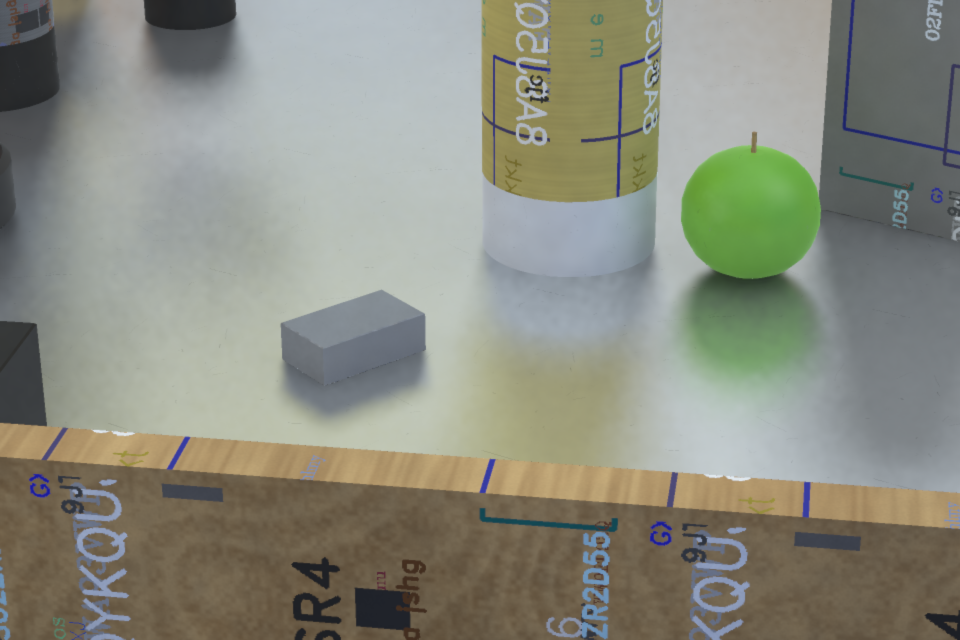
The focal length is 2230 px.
Depth of the block at <353, 337> from the viewer (centimetres)? No need to be exact. Digits only.
100
Quick one: the spot at <861, 533> or the spot at <553, 121>, which is farther out from the camera?
spot at <553, 121>
Which is the more faraway one, the spot at <42, 356> or the spot at <289, 107>?
spot at <289, 107>
Is the spot at <814, 74> or the spot at <722, 217> the nearer one?
spot at <722, 217>
